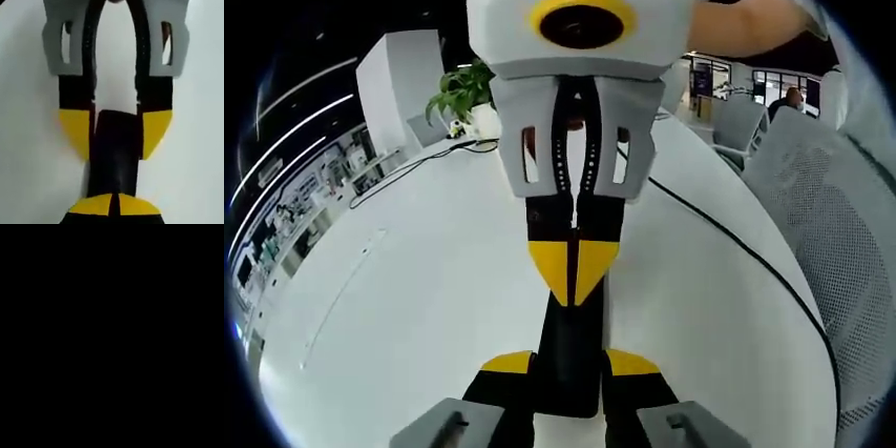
What's the camera's distance to the remote @ column 115, row 157? Use millimetres. No need to be exact.
Answer: 135
The remote @ column 115, row 157 and the spot at column 220, row 203: distance? Use millimetres. No need to be exact.
Answer: 126
Am I right that the spot at column 222, row 15 is closer to the camera than the spot at column 84, row 7, or not?
Answer: no
